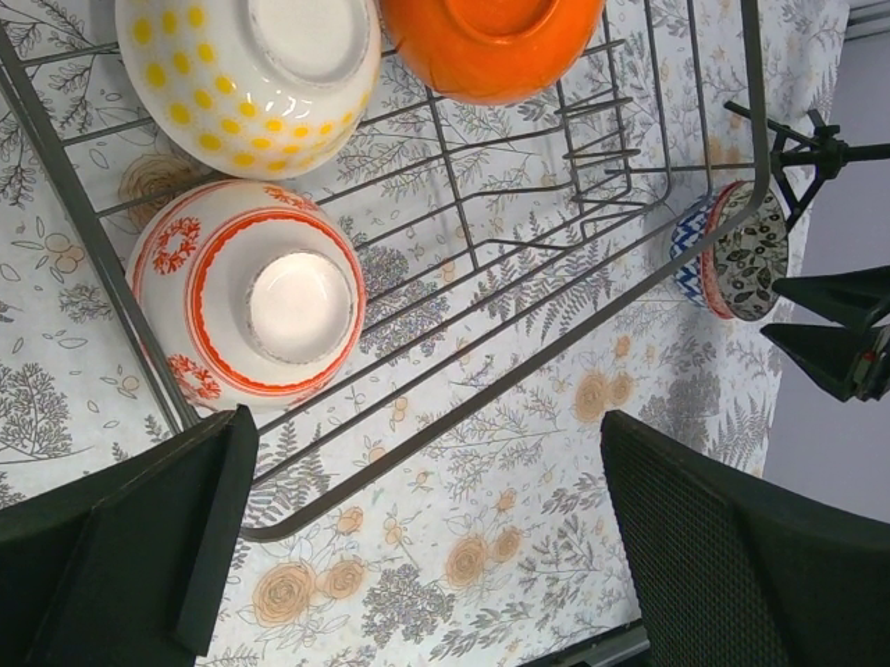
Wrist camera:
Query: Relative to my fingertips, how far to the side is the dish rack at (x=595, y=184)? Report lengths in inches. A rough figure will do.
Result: right 5
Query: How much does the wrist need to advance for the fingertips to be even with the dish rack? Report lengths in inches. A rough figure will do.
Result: 13
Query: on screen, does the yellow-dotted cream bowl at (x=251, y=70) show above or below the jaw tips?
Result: Above.
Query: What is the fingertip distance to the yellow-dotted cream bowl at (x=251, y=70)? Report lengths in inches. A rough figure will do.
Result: 6
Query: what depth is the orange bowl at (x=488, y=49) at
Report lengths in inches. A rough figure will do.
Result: 11
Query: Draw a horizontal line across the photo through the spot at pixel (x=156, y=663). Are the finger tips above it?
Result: Yep.
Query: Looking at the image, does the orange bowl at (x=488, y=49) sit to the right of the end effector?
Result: Yep.
